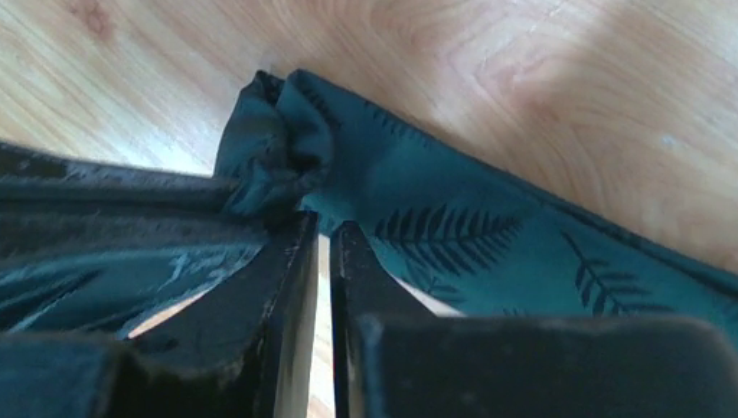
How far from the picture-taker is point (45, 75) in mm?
197

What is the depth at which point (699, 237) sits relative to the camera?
0.13 meters

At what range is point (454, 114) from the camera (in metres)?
0.14

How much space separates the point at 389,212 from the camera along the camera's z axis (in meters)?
0.15

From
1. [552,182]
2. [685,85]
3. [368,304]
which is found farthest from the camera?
[552,182]

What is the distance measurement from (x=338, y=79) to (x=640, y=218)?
0.242ft

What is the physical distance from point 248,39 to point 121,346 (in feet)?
0.42

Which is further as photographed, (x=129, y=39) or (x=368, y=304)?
(x=129, y=39)

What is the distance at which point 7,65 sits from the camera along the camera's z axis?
204mm

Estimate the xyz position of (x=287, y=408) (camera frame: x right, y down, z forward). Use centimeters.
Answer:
(-1.4, 3.3, 10.4)

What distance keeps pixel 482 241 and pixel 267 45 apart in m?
0.07

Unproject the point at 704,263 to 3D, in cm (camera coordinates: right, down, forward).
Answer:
(6.7, 1.1, 12.7)

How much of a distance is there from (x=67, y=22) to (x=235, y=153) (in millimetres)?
83

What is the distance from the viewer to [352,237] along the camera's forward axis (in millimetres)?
127

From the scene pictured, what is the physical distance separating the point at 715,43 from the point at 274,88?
97 millimetres

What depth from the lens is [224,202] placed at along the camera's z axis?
124 mm

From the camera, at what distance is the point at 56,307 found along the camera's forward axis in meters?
0.11

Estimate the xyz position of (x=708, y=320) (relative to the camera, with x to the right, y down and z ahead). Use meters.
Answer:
(0.066, 0.022, 0.125)

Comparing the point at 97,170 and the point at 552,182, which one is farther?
the point at 552,182

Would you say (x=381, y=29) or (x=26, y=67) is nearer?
(x=381, y=29)

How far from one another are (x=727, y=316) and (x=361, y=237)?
0.07 m

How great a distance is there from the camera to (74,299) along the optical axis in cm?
10.7

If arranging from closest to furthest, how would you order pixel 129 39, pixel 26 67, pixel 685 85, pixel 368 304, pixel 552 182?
pixel 368 304 → pixel 685 85 → pixel 552 182 → pixel 129 39 → pixel 26 67
